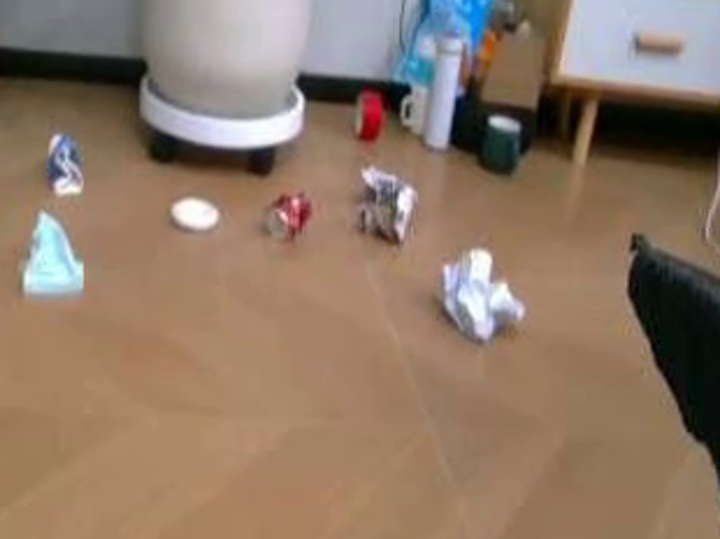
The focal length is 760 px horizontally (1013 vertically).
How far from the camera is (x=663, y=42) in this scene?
79.03 inches

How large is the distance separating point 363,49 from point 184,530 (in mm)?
1512

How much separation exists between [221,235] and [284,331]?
292 millimetres

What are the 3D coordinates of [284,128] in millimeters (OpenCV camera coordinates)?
(-177, -243, 1693)

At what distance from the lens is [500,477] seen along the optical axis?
1053 mm

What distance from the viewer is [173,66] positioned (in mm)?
1582

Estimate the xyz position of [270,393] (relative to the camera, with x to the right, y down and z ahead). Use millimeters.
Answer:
(-134, 136, 1089)

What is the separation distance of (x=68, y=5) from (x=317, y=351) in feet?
4.066

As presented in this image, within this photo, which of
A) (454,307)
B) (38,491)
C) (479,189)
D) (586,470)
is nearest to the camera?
(38,491)

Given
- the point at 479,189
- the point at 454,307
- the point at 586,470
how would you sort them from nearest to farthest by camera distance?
the point at 586,470, the point at 454,307, the point at 479,189

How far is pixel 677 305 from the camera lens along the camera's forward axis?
120 millimetres

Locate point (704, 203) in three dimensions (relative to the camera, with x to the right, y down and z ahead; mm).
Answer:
(849, -127, 2033)

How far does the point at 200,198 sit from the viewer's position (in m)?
1.551

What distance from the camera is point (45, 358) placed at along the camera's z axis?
1041mm

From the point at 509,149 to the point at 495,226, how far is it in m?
0.271

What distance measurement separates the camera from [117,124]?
5.906 ft

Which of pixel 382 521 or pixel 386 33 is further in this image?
pixel 386 33

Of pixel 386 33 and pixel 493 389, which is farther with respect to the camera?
pixel 386 33

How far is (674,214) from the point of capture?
194.0cm

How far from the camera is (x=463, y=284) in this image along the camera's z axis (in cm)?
133.0

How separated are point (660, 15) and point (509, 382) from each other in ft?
3.567

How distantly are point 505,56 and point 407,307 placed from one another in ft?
2.665

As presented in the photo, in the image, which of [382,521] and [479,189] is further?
[479,189]
